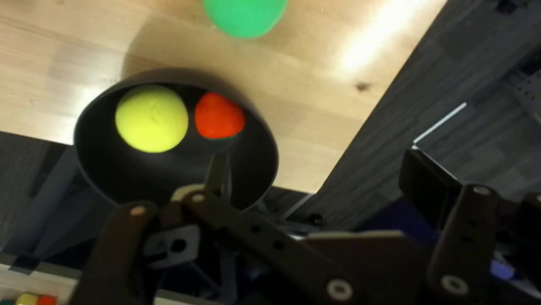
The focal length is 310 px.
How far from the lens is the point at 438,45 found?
3.912ft

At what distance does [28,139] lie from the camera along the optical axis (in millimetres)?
1334

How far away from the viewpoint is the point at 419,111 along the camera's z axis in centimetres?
139.0

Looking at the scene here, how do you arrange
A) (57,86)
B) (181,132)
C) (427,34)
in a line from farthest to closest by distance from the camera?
(427,34) > (57,86) > (181,132)

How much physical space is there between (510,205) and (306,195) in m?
1.486

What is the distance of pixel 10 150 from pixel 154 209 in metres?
1.678

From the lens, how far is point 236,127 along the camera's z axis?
28.8 cm

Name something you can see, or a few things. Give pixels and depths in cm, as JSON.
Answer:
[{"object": "yellow ball", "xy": [151, 118], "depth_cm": 24.1}]

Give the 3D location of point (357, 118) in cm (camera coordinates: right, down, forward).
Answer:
(9.2, -3.8, 33.4)

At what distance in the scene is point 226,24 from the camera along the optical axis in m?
0.216

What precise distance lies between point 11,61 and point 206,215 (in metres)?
0.282

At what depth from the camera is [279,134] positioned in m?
0.341

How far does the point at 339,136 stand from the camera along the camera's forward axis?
34.7 centimetres

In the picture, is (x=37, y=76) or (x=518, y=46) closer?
(x=37, y=76)

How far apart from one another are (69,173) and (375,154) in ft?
4.304

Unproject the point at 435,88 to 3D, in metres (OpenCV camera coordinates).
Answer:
(0.695, -0.278, 1.320)

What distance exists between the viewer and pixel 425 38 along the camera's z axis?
1.167m

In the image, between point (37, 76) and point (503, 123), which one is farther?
point (503, 123)
